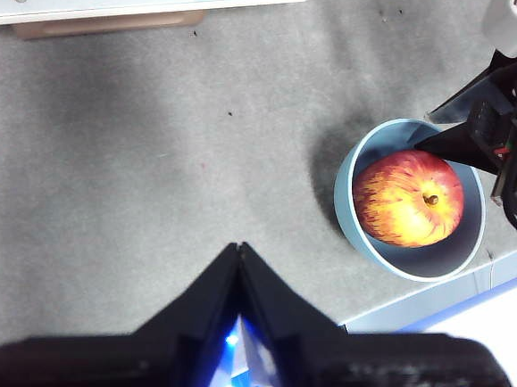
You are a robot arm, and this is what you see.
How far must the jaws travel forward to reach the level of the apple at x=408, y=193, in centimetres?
14.8
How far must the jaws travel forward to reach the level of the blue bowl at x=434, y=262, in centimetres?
15.4
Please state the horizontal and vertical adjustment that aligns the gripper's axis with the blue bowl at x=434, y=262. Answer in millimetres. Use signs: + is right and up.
[150, -102]
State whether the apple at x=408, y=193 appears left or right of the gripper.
right
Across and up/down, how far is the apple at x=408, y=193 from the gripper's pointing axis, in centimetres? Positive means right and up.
[12.0, -4.1]
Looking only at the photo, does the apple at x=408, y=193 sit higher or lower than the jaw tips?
higher
